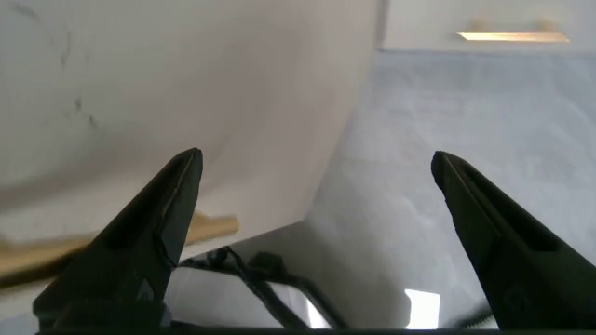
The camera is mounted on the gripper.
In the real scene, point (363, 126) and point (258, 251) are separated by 15.9 inches, point to point.
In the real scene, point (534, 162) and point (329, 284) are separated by 20.4 inches, point to point.
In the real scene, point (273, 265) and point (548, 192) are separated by 24.3 inches, point to point.
